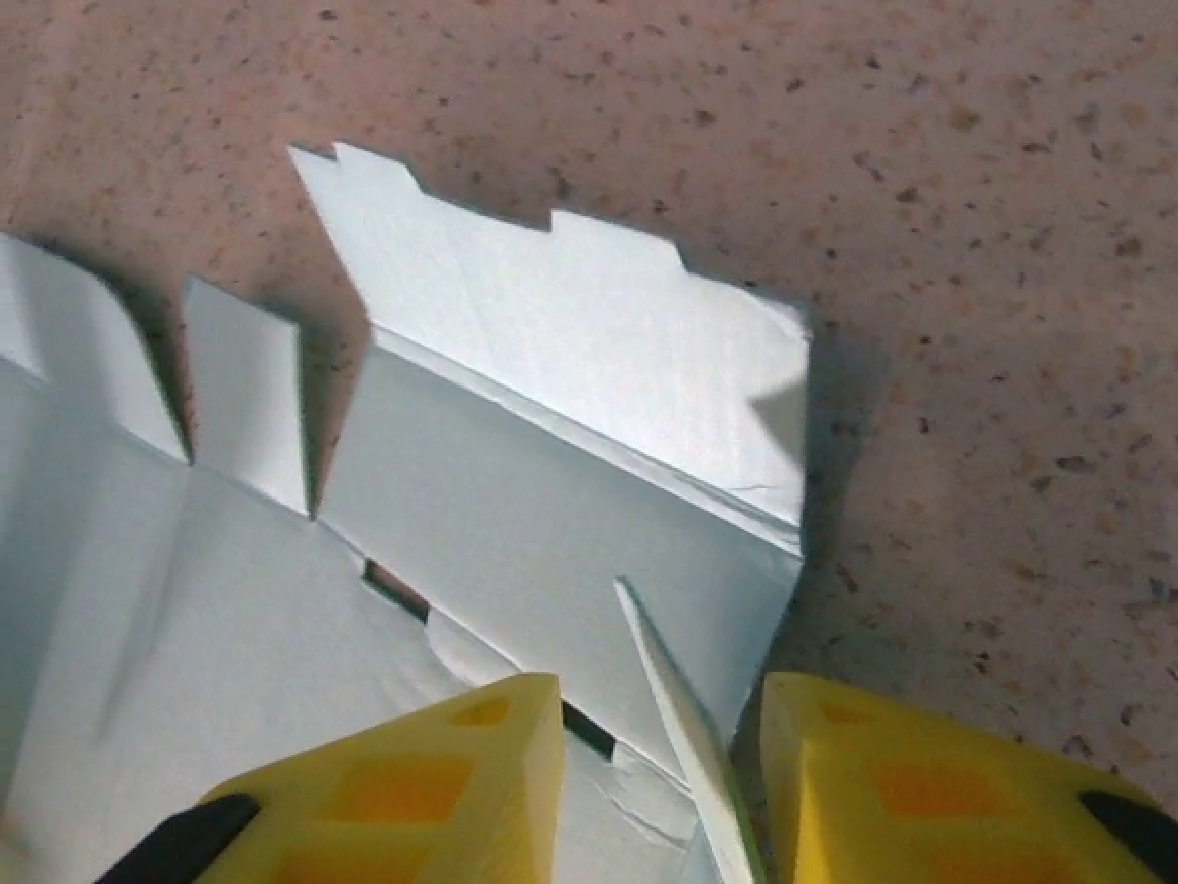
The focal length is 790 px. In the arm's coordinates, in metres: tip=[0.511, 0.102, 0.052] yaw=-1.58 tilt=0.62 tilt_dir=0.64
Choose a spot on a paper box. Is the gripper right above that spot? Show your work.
Paper box: pixel (545, 430)
Going straight down, the gripper lands at: (752, 634)
Offset right in the picture ≈ -0.038 m
Offset up in the picture ≈ 0.034 m
Picture right, in the arm's axes = (cos(yaw), sin(yaw)) = (cos(-1.58), sin(-1.58)) = (-0.009, -1.000)
Picture up, in the arm's axes = (-sin(yaw), cos(yaw)) = (1.000, -0.009)
Move = offset right × picture right + offset up × picture up = -0.038 × (-0.009, -1.000) + 0.034 × (1.000, -0.009) = (0.034, 0.038) m
Target = tip + move = (0.511, 0.102) + (0.034, 0.038) = (0.545, 0.140) m
Distance to move = √(0.034² + 0.038²) = 0.051 m
Lined up (within 0.02 m)? 0.051 ≥ 0.02, so no
